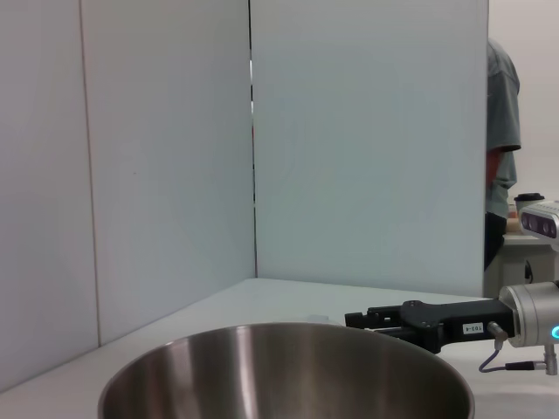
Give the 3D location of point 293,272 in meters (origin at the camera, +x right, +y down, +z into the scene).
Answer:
(0.037, 0.116, 1.002)

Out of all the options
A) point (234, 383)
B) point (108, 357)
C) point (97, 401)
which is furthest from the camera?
point (108, 357)

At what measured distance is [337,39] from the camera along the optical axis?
3.019ft

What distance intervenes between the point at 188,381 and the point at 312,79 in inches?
26.54

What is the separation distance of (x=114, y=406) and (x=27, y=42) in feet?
1.34

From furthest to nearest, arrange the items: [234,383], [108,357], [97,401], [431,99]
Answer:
[431,99] > [108,357] > [97,401] > [234,383]

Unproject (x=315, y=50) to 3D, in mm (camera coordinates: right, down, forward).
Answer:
(74, -285, 941)

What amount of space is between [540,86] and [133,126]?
2.05 metres

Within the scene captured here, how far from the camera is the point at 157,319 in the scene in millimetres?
756

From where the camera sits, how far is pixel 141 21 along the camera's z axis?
718mm

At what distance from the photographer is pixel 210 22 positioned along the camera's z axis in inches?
34.51

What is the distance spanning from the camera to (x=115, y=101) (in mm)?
676

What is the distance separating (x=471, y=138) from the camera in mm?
840

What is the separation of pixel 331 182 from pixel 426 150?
17.3 centimetres

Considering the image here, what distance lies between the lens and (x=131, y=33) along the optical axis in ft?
2.30

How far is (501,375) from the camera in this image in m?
0.54

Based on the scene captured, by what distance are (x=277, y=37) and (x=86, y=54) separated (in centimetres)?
43.1

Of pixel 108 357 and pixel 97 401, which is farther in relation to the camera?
pixel 108 357

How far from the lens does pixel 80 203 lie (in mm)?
625

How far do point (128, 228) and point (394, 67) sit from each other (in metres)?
0.50

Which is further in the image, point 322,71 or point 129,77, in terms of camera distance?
point 322,71

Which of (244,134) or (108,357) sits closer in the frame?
(108,357)

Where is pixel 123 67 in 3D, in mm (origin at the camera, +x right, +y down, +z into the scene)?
(-193, -186, 689)
